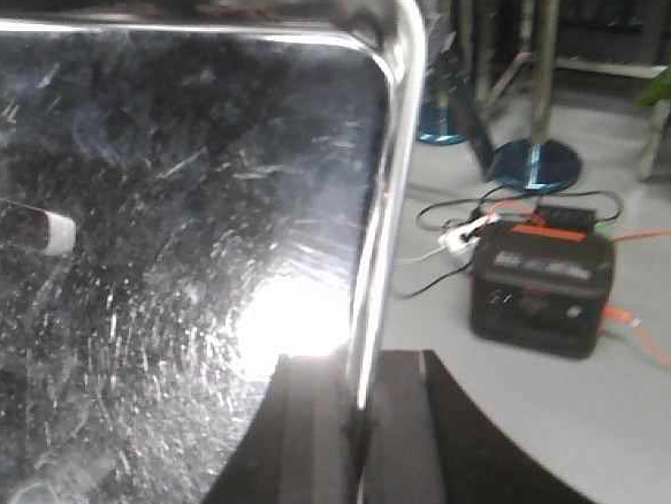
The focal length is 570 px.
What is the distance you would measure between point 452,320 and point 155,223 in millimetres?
959

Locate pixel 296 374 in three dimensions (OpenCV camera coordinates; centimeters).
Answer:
(-0.7, 2.3, 10.8)

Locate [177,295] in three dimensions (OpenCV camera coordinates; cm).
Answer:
(-4.2, 1.2, 15.1)

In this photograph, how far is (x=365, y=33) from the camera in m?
0.184

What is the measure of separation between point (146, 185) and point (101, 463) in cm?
7.8

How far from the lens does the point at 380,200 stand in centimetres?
17.6

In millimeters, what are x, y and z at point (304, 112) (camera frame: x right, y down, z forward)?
(-10, -43, 173)

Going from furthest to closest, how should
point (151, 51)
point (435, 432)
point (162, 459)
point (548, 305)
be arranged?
1. point (548, 305)
2. point (151, 51)
3. point (162, 459)
4. point (435, 432)

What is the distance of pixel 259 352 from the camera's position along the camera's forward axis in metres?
0.146

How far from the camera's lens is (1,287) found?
184 mm

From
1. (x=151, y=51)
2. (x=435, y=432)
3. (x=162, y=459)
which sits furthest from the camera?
(x=151, y=51)

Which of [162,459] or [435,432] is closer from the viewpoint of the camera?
[435,432]

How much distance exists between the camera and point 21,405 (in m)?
0.170

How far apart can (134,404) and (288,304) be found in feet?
0.163

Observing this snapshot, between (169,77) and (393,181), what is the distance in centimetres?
8.6

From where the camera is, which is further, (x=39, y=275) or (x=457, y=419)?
(x=39, y=275)

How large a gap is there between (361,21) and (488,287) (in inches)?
48.84

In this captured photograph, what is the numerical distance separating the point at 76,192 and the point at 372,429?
132mm

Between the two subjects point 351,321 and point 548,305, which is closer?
point 351,321

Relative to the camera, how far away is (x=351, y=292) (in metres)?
0.160

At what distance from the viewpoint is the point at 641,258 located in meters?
1.551

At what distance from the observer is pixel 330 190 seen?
0.165 meters

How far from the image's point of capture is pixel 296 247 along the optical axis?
149 millimetres
